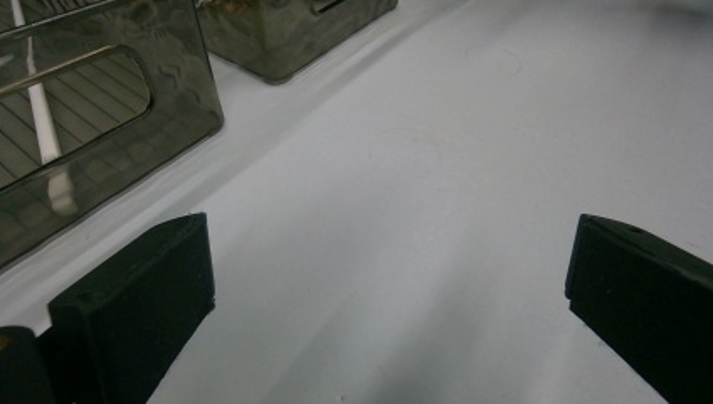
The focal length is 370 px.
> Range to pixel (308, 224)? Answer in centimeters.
16.7 centimeters.
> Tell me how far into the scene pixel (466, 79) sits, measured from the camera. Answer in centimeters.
24.4 centimeters.
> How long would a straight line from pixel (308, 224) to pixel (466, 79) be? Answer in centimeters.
15.4 centimeters.
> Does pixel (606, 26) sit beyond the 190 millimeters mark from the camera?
Yes.
